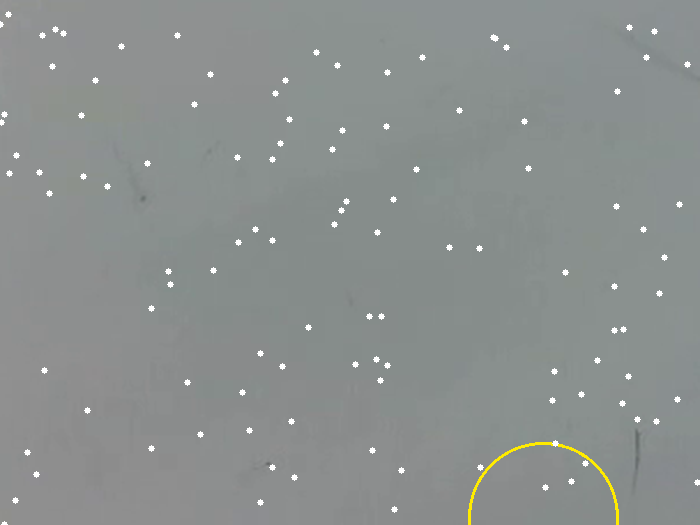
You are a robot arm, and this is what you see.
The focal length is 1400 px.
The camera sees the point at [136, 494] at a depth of 500 mm.
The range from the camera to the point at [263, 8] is 494 mm.
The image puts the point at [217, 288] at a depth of 506 mm.
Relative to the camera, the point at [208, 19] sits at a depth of 488 mm.
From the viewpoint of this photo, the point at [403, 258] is 530 mm away.
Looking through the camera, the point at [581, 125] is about 546 mm away.
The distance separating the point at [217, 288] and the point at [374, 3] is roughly 119 mm.
